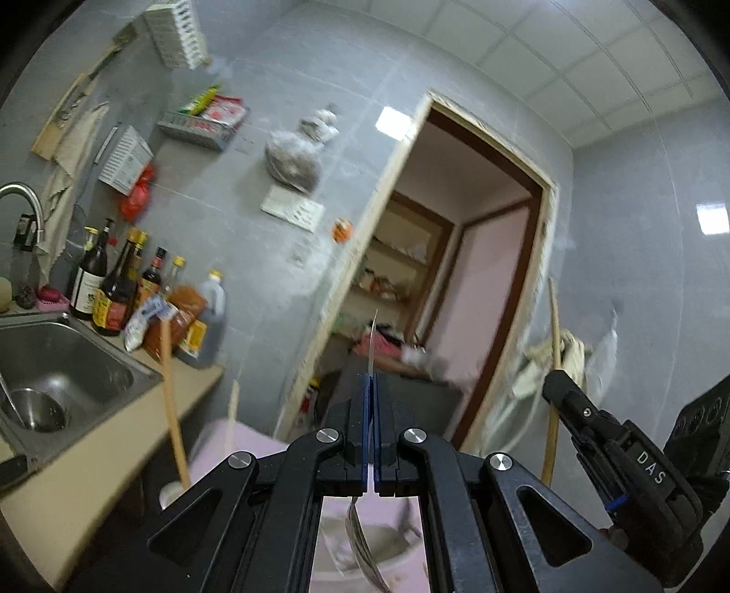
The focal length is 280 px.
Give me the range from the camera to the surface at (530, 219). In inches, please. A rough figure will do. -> 44 inches
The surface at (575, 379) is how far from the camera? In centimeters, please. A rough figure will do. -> 71 centimeters
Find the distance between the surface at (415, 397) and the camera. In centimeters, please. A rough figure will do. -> 128 centimeters
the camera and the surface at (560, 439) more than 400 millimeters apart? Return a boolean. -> true
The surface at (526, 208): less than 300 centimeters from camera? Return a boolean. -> true
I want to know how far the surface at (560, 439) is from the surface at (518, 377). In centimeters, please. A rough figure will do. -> 29 centimeters
